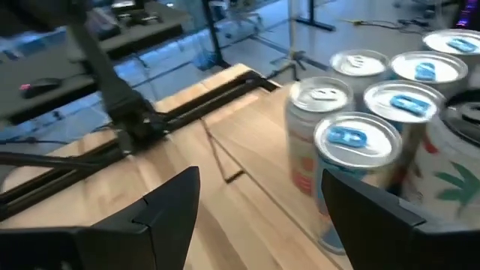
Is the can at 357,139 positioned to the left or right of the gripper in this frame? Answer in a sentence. With the gripper as reference, the can at 357,139 sits to the right.
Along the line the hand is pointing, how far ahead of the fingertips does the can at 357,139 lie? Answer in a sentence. In the pointing direction, the distance still to close between the jaws and the can at 357,139 is 5.4 centimetres.
